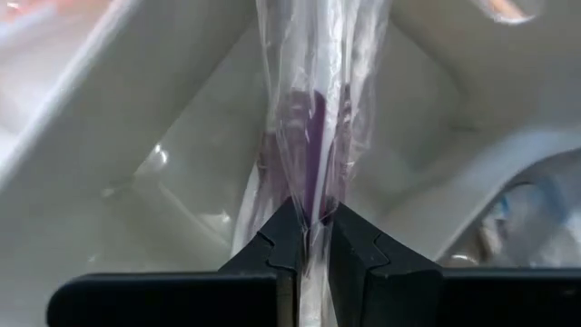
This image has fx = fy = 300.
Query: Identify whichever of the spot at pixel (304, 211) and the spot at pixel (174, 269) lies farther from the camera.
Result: The spot at pixel (174, 269).
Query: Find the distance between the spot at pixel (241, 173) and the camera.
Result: 165 mm.
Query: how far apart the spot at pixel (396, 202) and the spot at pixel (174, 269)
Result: 130 mm.
